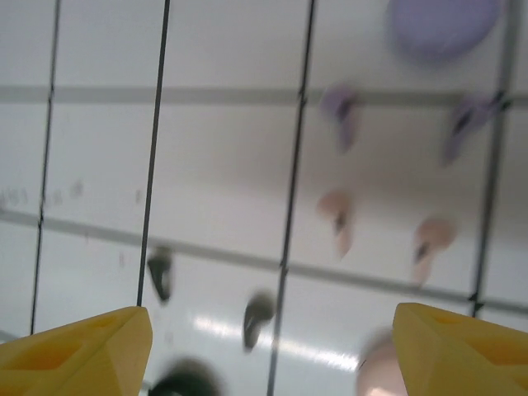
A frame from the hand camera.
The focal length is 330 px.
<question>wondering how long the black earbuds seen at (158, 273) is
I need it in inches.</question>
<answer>1.3 in</answer>
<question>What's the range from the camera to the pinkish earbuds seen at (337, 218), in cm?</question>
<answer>18.1 cm</answer>
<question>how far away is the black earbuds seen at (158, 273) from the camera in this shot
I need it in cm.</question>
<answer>21.6 cm</answer>
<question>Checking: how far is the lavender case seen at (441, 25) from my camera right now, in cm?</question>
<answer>14.9 cm</answer>
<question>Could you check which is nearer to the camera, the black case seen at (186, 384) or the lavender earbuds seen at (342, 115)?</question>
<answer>the lavender earbuds</answer>
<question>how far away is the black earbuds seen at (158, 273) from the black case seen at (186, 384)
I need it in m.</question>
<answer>0.074 m</answer>
